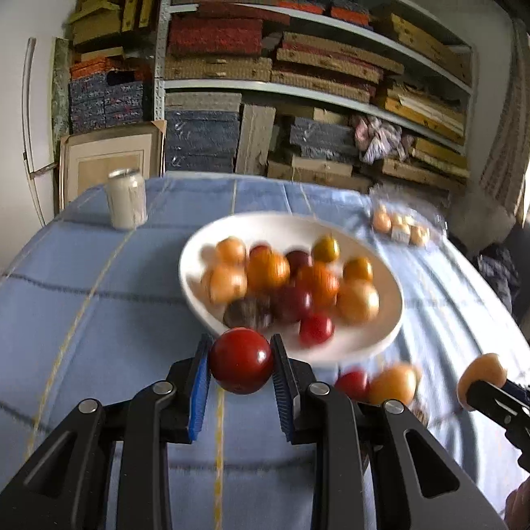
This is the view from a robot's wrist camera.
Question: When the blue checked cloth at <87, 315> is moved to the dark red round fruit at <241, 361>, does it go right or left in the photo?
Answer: right

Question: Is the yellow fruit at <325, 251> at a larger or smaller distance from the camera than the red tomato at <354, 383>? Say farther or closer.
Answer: farther

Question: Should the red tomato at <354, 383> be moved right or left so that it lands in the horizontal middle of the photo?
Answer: left

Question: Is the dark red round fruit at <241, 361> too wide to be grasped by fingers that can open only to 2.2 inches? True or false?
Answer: False

